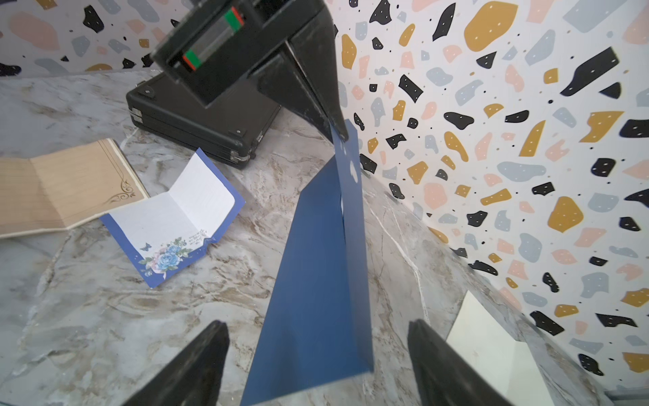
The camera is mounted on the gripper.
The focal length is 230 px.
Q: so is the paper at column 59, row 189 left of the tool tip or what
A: Yes
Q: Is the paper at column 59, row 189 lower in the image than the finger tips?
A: No
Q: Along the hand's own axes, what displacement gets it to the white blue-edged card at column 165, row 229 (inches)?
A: 8.6 inches to the left; 3.4 inches down; 8.1 inches forward
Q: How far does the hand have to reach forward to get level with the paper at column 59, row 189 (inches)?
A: 8.4 inches
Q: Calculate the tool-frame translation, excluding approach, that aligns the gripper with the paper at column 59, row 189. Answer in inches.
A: 13.8 inches to the left; 1.4 inches down
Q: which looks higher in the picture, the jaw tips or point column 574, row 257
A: Point column 574, row 257
